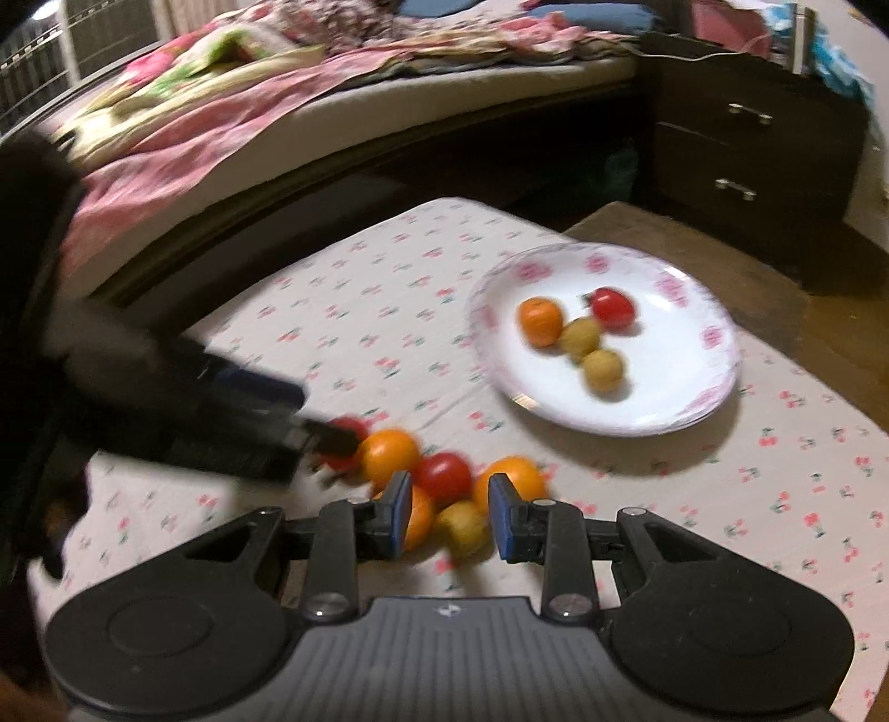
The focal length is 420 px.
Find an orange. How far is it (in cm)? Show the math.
Position in the image: (542, 319)
Edge pixels: (530, 298), (554, 343)
Size in the image = √((554 − 530)² + (343 − 298)²) = 51 px
Real size ≈ 3.4 cm
Distance = focal length × real size / size in the image = 420 × 3.4 / 51 = 28.0 cm
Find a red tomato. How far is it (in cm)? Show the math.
Position in the image: (443, 475)
Edge pixels: (433, 454), (453, 502)
Size in the image = √((453 − 433)² + (502 − 454)²) = 52 px
Real size ≈ 2.6 cm
Distance = focal length × real size / size in the image = 420 × 2.6 / 52 = 21.0 cm
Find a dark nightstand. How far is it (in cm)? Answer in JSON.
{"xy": [754, 151], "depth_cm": 61.5}
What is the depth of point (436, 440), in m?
0.244
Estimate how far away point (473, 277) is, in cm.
34.7
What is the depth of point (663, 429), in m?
0.191
